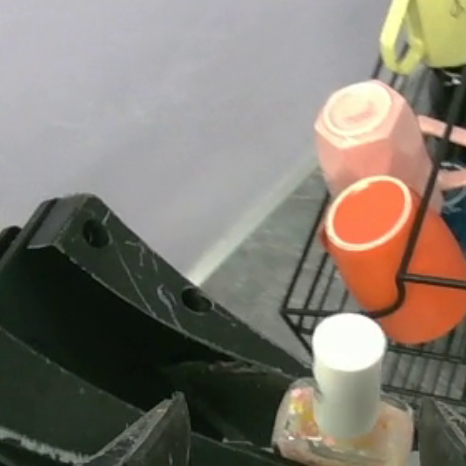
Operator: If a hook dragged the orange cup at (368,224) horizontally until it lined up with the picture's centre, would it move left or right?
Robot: Left.
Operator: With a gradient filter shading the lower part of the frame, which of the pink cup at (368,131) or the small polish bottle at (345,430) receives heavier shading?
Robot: The small polish bottle.
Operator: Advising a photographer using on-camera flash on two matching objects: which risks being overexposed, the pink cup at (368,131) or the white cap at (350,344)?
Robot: The white cap.
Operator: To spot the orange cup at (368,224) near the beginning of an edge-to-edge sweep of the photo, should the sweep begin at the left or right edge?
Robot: Right.
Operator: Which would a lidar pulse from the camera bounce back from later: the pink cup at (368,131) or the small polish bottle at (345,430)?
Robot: The pink cup.
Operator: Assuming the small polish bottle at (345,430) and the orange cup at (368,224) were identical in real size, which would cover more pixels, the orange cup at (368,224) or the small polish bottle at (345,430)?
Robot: The small polish bottle.
